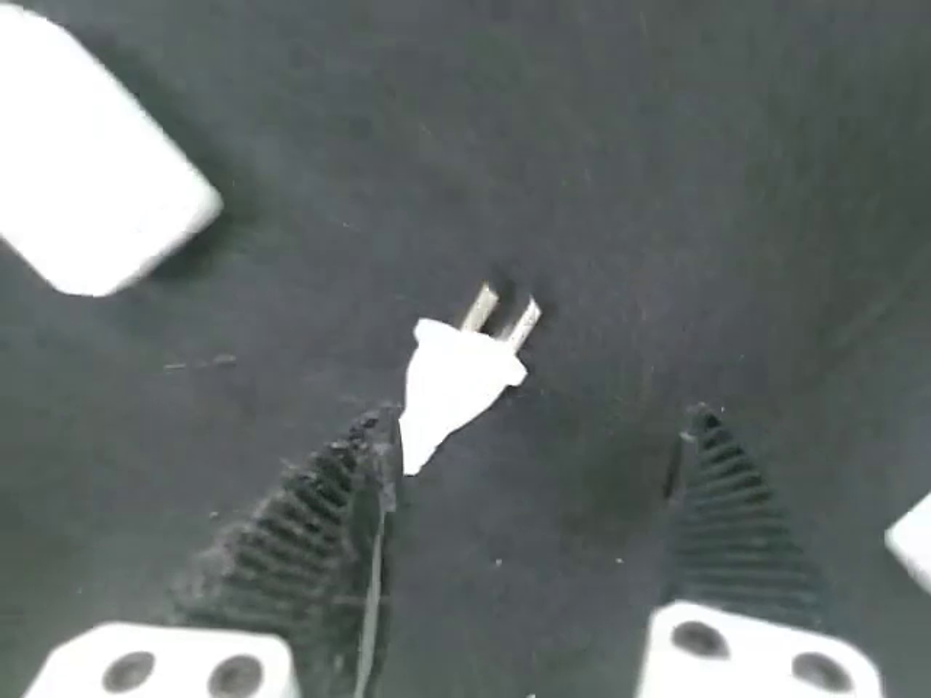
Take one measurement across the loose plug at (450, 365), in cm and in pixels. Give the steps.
True size ~ 2.7 cm
Endpoints: (416, 325), (487, 408)
Size in pixels = sqrt((487 - 416)**2 + (408 - 325)**2) = 109 px
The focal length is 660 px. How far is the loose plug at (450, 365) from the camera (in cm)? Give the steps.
Distance from the camera = focal length * true size / size in pixels = 660 * 2.7 / 109 = 16.3 cm
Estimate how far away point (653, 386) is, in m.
0.16
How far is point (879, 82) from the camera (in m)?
0.15
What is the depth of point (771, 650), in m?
0.07
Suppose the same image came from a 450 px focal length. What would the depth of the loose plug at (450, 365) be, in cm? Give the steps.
Distance from the camera = focal length * true size / size in pixels = 450 * 2.7 / 109 = 11.1 cm
